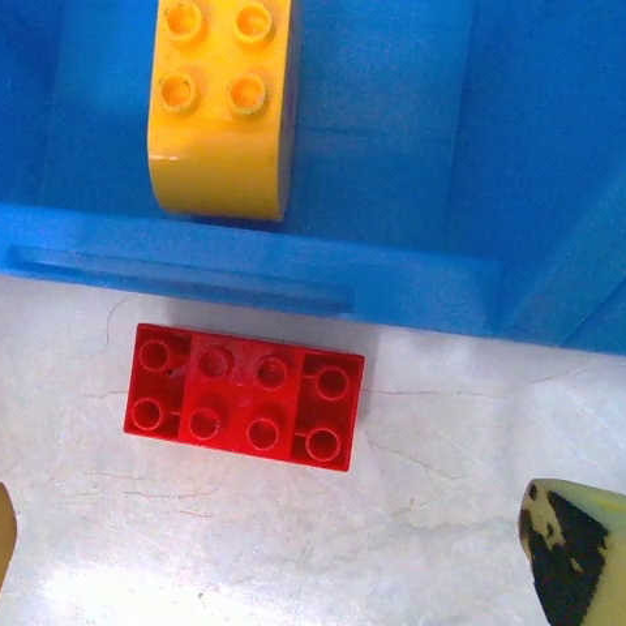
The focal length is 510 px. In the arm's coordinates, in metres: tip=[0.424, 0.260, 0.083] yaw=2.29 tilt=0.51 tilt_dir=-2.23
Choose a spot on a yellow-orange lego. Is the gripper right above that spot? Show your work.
Yellow-orange lego: at (221, 124)
Where the gripper would land: (282, 453)
Offset right in the picture ≈ -0.012 m
Offset up in the picture ≈ 0.079 m
Picture right, in the arm's axes = (cos(yaw), sin(yaw)) = (cos(2.29), sin(2.29)) = (-0.659, 0.752)
Picture up, in the arm's axes = (-sin(yaw), cos(yaw)) = (-0.752, -0.659)
Move = offset right × picture right + offset up × picture up = -0.012 × (-0.659, 0.752) + 0.079 × (-0.752, -0.659) = (-0.052, -0.061) m
Target = tip + move = (0.424, 0.260) + (-0.052, -0.061) = (0.372, 0.199) m
Length of the move = √((-0.052)² + (-0.061)²) = 0.080 m
Lined up (within 0.02 m)? 0.080 ≥ 0.02, so no
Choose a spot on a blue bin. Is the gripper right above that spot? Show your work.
Blue bin: at (488, 166)
Where the gripper would land: (282, 453)
Offset right in the picture ≈ 0.049 m
Offset up in the picture ≈ 0.069 m
Picture right, in the arm's axes = (cos(yaw), sin(yaw)) = (cos(2.29), sin(2.29)) = (-0.659, 0.752)
Picture up, in the arm's axes = (-sin(yaw), cos(yaw)) = (-0.752, -0.659)
Move = offset right × picture right + offset up × picture up = 0.049 × (-0.659, 0.752) + 0.069 × (-0.752, -0.659) = (-0.084, -0.009) m
Target = tip + move = (0.424, 0.260) + (-0.084, -0.009) = (0.340, 0.251) m
Length of the move = √((-0.084)² + (-0.009)²) = 0.084 m
Lined up (within 0.02 m)? 0.084 ≥ 0.02, so no
